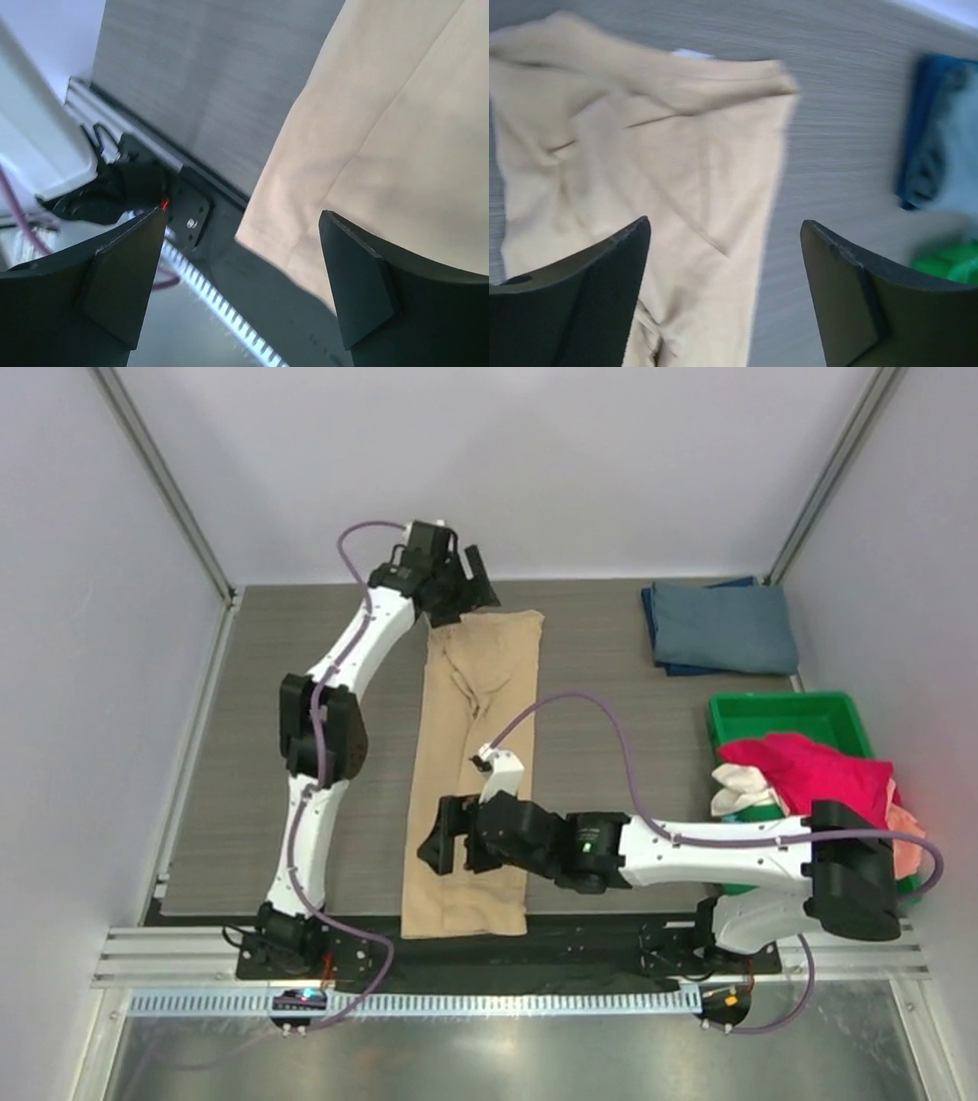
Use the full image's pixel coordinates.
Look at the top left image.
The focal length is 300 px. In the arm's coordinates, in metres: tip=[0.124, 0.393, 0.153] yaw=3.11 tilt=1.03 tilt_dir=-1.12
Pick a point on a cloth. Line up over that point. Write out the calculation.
Cloth: at (381, 138)
Going straight down, the gripper lands at: (339, 203)
Offset right in the image ≈ 0.035 m
Offset up in the image ≈ 0.053 m
Image right, in the arm's axes = (cos(yaw), sin(yaw)) = (cos(3.11), sin(3.11)) = (-1.000, 0.032)
Image up, in the arm's axes = (-sin(yaw), cos(yaw)) = (-0.032, -1.000)
Move = offset right × image right + offset up × image up = 0.035 × (-1.000, 0.032) + 0.053 × (-0.032, -1.000) = (-0.037, -0.052) m
Goal = tip + move = (0.124, 0.393) + (-0.037, -0.052) = (0.087, 0.341) m
Length of the move = √((-0.037)² + (-0.052)²) = 0.064 m
Lined up before the move (within 0.02 m)? 0.064 ≥ 0.02, so no
